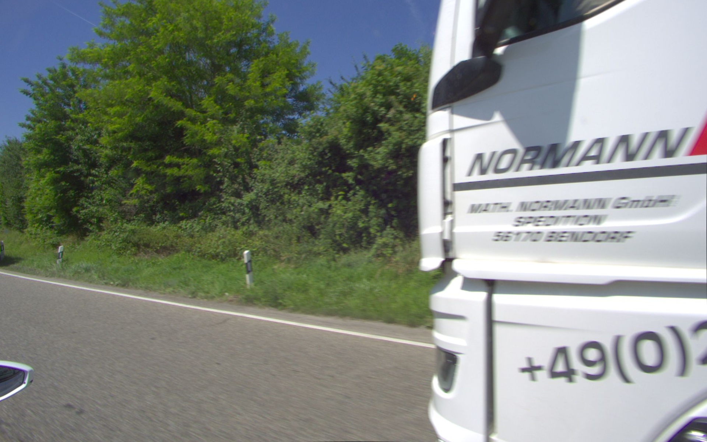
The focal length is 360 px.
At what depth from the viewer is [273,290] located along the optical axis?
7.26m

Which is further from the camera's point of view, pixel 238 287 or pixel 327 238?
pixel 327 238

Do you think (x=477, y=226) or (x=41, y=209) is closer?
(x=477, y=226)

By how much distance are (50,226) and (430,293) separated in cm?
2595

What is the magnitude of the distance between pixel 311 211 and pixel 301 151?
2770mm

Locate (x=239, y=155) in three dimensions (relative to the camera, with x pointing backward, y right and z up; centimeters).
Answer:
(-1415, -449, 271)

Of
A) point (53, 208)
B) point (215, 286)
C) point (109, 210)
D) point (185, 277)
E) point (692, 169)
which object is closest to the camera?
point (692, 169)

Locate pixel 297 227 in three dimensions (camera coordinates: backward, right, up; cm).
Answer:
(-1121, -176, 1)

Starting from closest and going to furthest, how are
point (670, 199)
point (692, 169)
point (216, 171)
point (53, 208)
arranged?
point (692, 169), point (670, 199), point (216, 171), point (53, 208)

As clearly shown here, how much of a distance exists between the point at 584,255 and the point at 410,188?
27.2ft

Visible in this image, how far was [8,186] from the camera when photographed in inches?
1330

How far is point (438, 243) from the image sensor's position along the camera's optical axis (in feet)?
29.3

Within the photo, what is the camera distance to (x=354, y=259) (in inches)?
378

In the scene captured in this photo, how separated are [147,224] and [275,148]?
6.90 metres

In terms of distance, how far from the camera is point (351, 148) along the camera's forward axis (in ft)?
34.7

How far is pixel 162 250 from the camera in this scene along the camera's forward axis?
14559 millimetres

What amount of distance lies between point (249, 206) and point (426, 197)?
652 cm

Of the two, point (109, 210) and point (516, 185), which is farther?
point (109, 210)

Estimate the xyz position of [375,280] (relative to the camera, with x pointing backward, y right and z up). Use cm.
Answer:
(-784, 47, -110)

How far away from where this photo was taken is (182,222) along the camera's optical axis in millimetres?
15176

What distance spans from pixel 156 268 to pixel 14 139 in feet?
117

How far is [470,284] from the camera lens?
7220mm

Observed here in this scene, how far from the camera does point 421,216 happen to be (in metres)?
9.56
